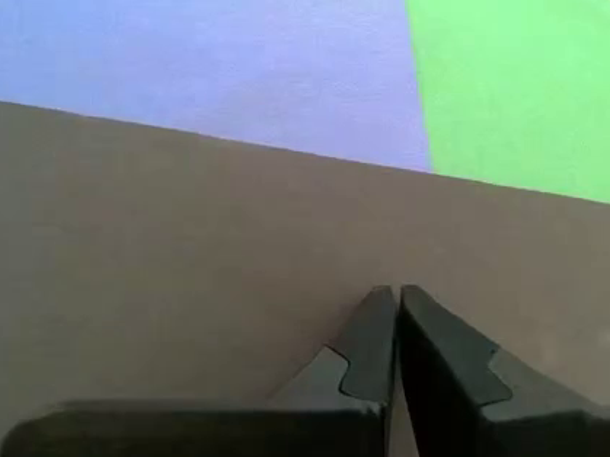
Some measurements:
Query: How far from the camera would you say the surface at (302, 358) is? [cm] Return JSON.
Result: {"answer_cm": 10.5}
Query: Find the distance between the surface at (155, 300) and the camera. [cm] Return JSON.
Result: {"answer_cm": 10.4}
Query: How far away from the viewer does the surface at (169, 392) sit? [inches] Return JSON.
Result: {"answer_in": 3.9}
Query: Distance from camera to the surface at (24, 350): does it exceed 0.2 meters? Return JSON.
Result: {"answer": false}
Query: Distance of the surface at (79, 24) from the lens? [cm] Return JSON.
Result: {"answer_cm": 11.9}
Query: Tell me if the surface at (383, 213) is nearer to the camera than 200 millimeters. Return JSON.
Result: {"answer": true}
